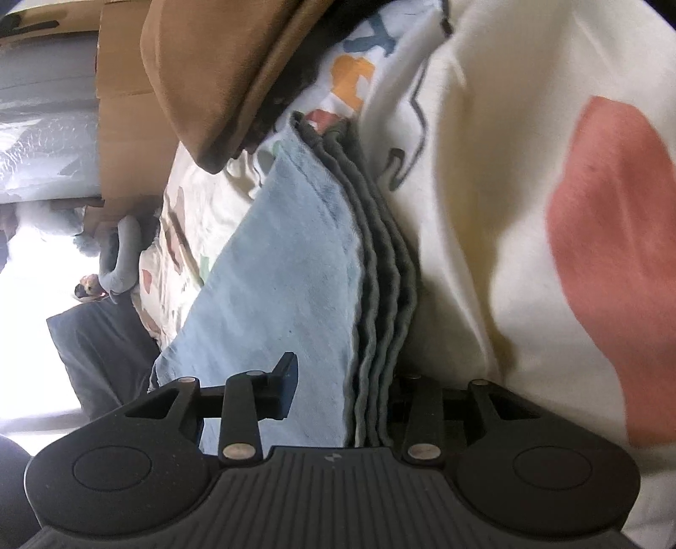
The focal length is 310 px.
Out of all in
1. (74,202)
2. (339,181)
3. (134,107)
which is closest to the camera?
(339,181)

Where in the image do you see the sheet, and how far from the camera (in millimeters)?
(486, 211), 88 millimeters

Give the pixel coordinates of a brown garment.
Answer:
[220, 63]

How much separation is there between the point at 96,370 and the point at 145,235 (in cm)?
53.5

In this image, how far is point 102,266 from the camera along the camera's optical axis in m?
0.94

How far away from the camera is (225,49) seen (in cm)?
13.6

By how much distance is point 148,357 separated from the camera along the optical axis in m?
0.98

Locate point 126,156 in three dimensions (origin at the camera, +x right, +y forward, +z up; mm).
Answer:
(-551, 639, 345)

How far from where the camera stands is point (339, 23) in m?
0.13

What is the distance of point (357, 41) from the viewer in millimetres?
130

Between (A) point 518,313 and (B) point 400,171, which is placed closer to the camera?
(A) point 518,313

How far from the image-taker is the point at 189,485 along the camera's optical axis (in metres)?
0.04

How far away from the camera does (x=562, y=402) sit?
0.07 metres

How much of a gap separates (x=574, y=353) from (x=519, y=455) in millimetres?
35

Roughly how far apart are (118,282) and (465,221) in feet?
3.64

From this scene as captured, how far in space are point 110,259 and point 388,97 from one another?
1188 mm

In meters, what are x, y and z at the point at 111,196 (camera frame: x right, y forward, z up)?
(-0.725, 0.792, 0.296)

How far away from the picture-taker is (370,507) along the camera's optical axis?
44 millimetres

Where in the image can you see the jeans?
(380, 296)
